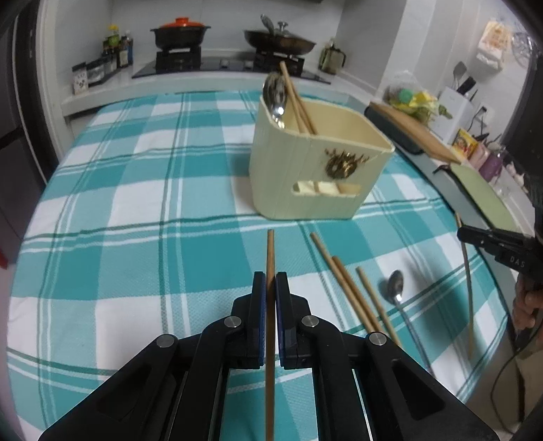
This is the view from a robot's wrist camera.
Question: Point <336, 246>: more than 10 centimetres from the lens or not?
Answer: Yep

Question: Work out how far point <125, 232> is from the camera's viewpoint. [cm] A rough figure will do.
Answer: 22 centimetres

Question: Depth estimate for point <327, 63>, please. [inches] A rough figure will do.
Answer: 38 inches

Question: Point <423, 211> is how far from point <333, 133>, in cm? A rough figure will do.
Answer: 25 centimetres

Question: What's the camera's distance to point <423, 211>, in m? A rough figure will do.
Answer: 0.37 metres

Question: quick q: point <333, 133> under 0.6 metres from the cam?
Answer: Yep

